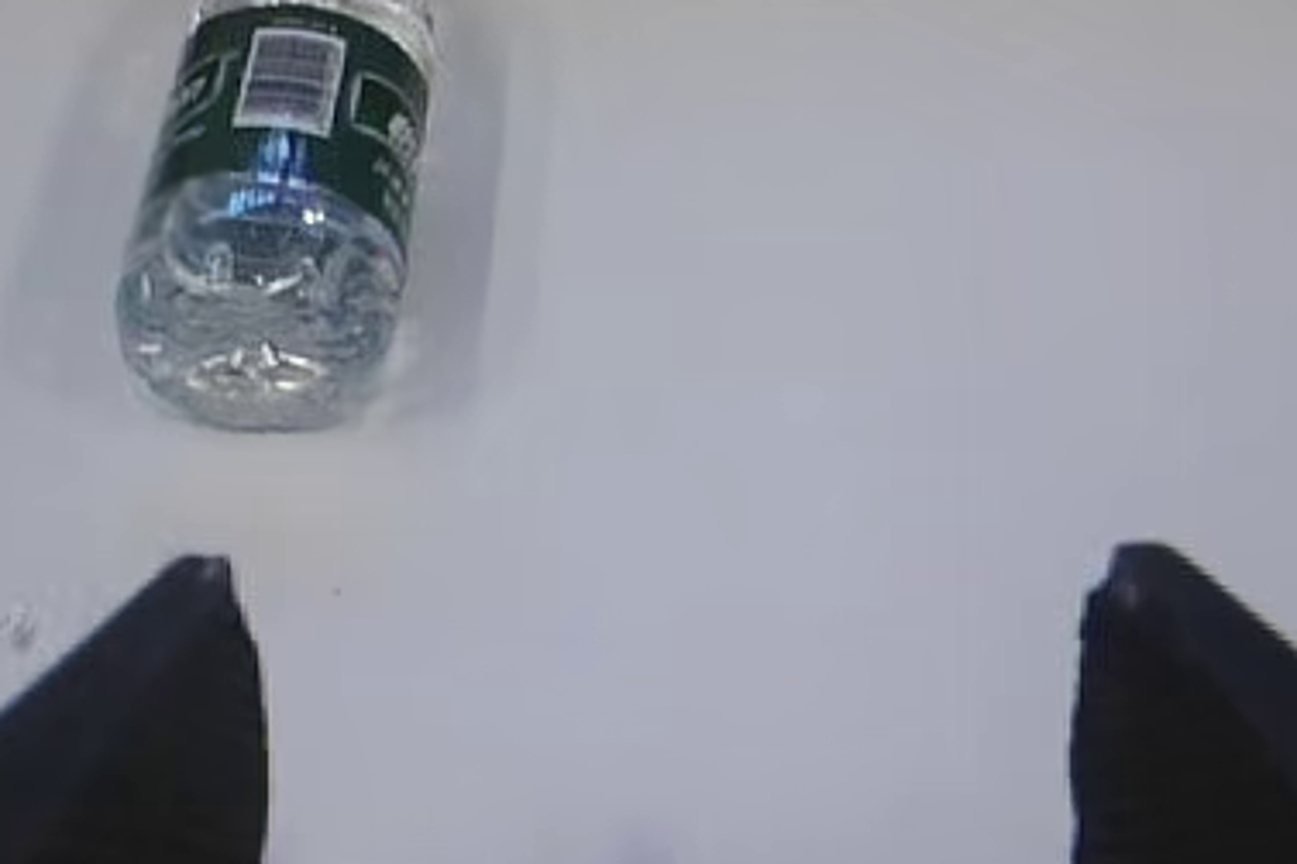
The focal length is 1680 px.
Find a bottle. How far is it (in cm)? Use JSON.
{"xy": [263, 283], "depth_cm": 35.5}
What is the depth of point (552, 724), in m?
0.35
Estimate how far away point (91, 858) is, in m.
0.09
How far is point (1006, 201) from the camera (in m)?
0.45
